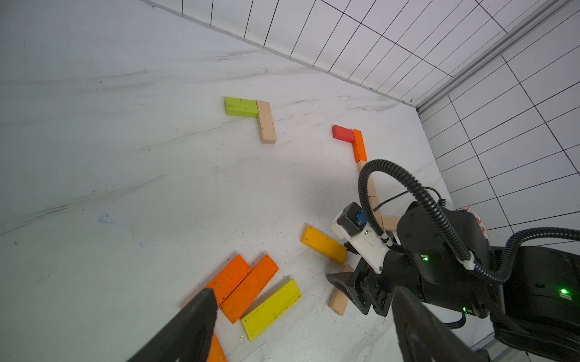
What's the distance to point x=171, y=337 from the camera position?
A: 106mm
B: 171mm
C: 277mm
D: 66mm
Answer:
D
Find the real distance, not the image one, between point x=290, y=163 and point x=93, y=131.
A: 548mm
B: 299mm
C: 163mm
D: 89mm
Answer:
B
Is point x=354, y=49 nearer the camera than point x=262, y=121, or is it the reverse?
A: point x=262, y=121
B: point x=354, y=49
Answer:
A
